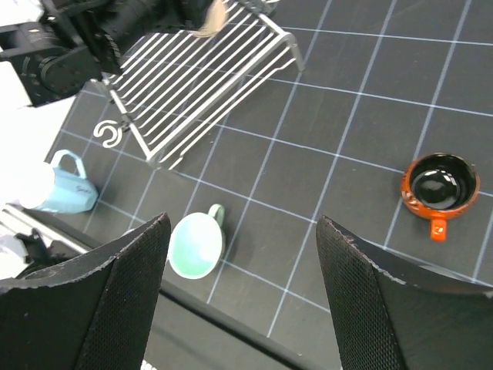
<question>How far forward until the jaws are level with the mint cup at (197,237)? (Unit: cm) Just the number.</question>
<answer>16.5</answer>
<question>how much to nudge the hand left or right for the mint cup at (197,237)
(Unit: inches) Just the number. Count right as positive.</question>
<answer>-3.1</answer>
